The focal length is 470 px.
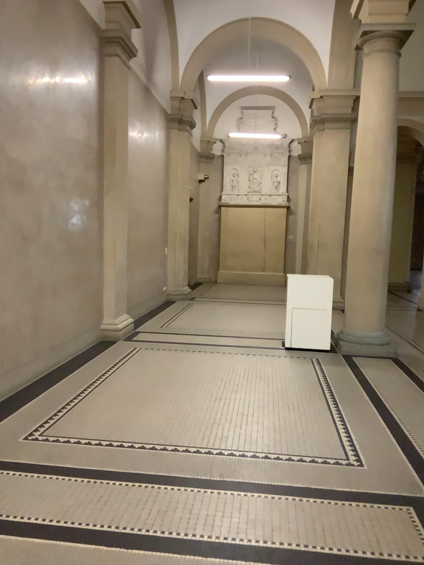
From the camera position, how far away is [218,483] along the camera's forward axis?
2842mm

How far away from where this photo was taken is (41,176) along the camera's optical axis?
15.2ft

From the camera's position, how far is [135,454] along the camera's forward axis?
10.4 ft

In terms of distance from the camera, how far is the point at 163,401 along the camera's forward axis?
13.7 feet

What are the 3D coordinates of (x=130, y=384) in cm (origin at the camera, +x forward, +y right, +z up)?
(463, -82, -102)

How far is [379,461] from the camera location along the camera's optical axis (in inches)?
126

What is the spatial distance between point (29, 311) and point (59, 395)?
902 mm

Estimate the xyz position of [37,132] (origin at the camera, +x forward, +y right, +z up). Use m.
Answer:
(4.50, -1.69, 1.43)

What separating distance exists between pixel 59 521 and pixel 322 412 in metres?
2.36

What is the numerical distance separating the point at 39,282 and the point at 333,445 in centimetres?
318

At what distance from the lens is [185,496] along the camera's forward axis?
8.81ft

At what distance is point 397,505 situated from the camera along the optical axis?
265cm

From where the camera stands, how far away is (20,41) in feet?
13.5

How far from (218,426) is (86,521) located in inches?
56.7

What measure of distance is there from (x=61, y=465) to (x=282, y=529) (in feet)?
4.81

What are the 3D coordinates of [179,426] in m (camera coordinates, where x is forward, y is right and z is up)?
(3.66, -0.27, -1.14)

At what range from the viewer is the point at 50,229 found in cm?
487
